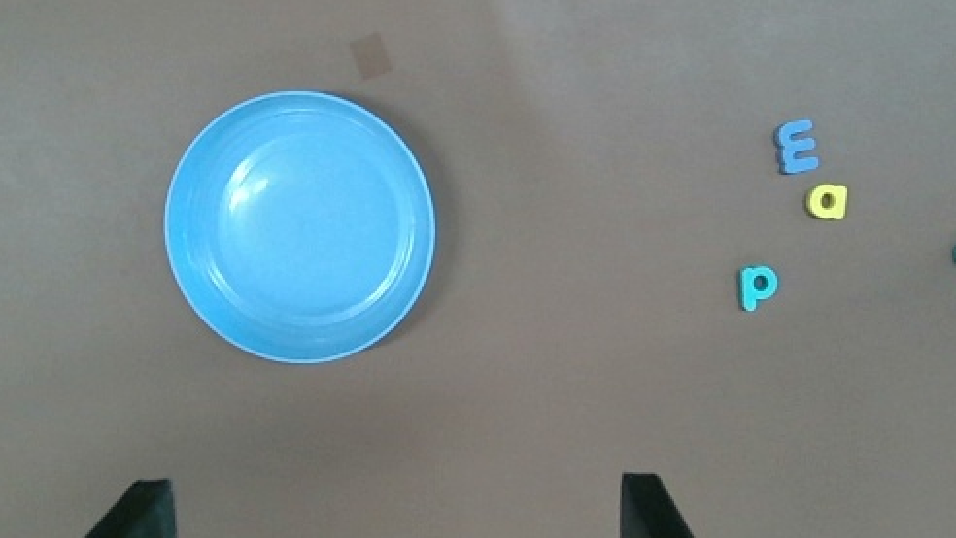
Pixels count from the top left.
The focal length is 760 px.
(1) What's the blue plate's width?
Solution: around 19.6 cm
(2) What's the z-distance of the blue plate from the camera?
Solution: around 56.2 cm
